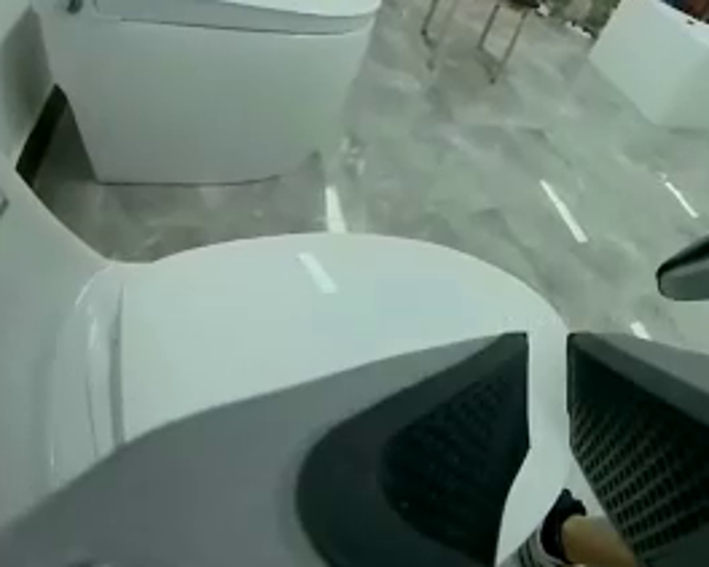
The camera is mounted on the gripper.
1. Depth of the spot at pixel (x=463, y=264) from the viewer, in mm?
about 490 millimetres
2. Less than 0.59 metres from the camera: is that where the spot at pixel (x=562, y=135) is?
no
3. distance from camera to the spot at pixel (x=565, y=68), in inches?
about 74.0 inches
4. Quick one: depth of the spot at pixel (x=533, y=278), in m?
about 1.054 metres
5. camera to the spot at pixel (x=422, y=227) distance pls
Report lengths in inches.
about 43.1 inches
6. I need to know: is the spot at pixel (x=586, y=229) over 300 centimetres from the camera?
no
